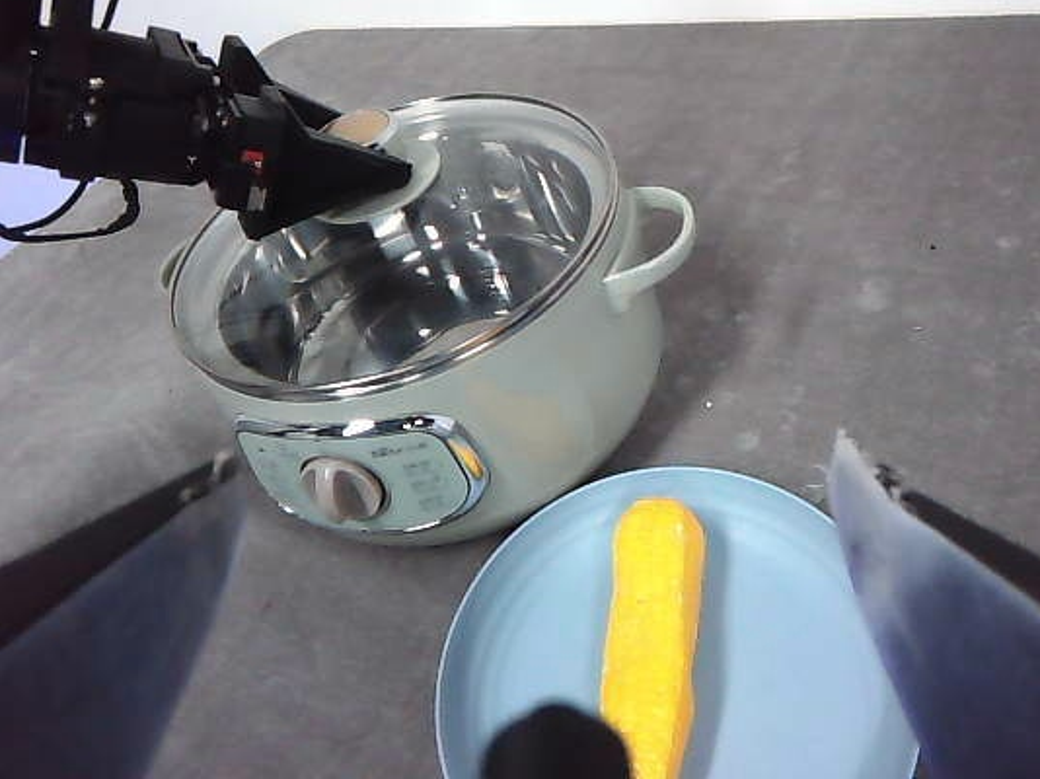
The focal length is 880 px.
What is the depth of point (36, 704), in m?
0.08
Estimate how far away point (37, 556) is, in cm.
9.5
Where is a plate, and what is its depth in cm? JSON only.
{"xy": [793, 692], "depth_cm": 36.4}
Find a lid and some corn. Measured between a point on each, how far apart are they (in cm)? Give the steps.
Lid: pixel (365, 296), depth ≈ 55.9 cm
Corn: pixel (659, 536), depth ≈ 39.2 cm
Offset in the image plane ≈ 19.8 cm
Depth offset = 55.9 − 39.2 = 16.7 cm
Distance = √(offset in the image plane² + depth offset²) = √(19.8² + 16.7²) = 25.9 cm
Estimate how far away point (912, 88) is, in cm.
65.5
